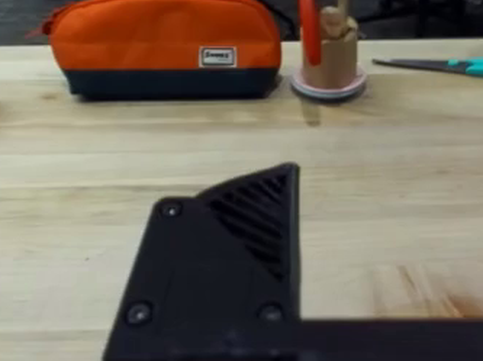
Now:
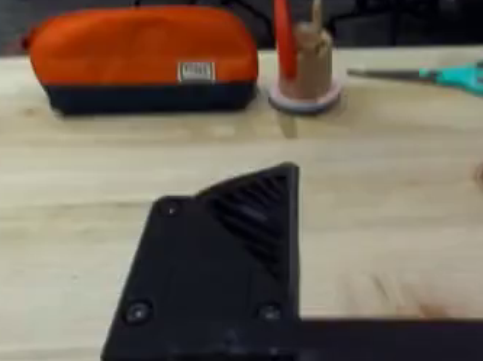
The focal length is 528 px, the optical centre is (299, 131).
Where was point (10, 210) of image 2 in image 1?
[26, 192]
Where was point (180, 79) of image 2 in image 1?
[201, 64]
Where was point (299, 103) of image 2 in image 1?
[323, 91]
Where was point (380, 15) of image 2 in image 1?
[405, 17]
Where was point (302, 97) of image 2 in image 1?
[326, 86]
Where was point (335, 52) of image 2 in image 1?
[361, 43]
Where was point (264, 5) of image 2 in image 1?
[288, 6]
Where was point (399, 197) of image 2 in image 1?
[427, 187]
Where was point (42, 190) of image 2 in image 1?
[59, 173]
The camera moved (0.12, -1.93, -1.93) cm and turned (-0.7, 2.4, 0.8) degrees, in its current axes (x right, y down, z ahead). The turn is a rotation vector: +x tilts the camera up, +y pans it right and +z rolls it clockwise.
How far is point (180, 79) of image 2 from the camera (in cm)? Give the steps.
Same point in image 1: (201, 64)
Lens distortion: small
With the camera's turn undone = (201, 64) rotated by (0.7, -2.4, -0.8) degrees = (177, 58)
Shift in y = 58 - 79 = -21 px
Pixels from centre = 58 - 131 = -73 px
Depth = (focal length * move down - pixels from centre * move ahead) / shift = (528 * (-1.93) - (-73) * (-1.93)) / (-21) = (-1019.04 - 140.89) / (-21) = -1159.93 / (-21) = 55.2 cm
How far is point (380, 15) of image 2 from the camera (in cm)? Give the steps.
Same point in image 1: (405, 17)
Lens distortion: small
With the camera's turn undone = (405, 17) rotated by (0.7, -2.4, -0.8) degrees = (381, 10)
Shift in y = 10 - 15 = -5 px, too small to triangulate
Estimated depth: about 287.7 cm
